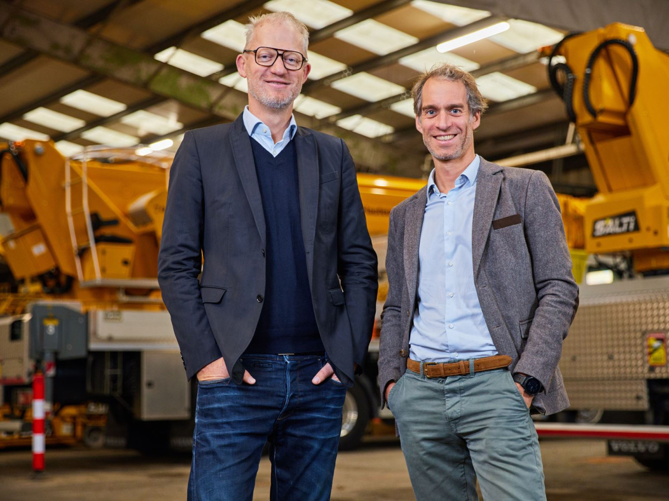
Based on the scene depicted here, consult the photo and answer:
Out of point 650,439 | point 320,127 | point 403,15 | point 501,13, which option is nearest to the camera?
point 650,439

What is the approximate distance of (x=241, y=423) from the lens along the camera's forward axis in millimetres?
2364

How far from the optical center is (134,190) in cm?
943

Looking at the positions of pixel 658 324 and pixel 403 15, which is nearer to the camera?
pixel 658 324

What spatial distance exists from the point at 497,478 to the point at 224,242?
40.9 inches

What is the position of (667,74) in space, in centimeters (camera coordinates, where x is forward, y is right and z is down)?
(588, 242, -128)

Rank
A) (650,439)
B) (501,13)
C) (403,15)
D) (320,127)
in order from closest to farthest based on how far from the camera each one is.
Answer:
(650,439) < (501,13) < (403,15) < (320,127)

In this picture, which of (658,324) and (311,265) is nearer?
(311,265)

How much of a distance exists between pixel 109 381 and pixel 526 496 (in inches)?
266

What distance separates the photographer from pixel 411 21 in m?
14.2

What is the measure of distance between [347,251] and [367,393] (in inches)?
277

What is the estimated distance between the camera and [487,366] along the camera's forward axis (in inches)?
91.2

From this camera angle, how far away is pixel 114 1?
1408 cm

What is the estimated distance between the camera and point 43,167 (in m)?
9.02

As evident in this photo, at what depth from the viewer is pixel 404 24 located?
14380mm

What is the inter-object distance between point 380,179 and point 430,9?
473 cm

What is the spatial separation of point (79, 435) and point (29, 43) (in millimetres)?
6499

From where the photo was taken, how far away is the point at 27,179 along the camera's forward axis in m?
9.02

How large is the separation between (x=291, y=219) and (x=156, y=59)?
552 inches

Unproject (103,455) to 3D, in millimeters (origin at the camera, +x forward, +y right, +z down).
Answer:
(10597, -2995, 2660)

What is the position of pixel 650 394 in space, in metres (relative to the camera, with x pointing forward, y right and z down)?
(5.31, 2.08, 0.95)

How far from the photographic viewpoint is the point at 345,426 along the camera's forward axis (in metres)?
9.33

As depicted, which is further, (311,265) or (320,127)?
(320,127)
